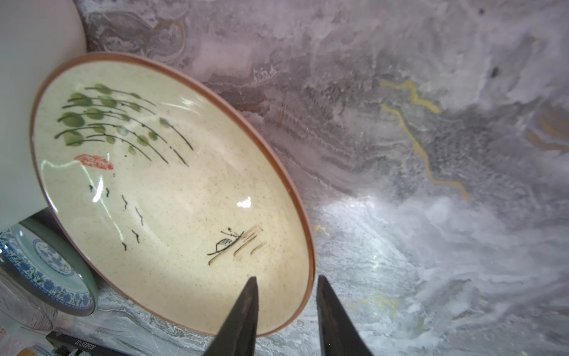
### How far does the cream plate located at (169,184) sit to either side of the jaws? A rough figure will do. Say it as you would aloud.
Left eight centimetres

### Check the wrist cam and decide if the hand goes up or down to aim at the cream plate located at (169,184).
Up

### Along the gripper's pointing direction, how far is the fingertip plane from the cream plate located at (169,184)? A rough figure will do. Say it as you would aloud.
Six centimetres

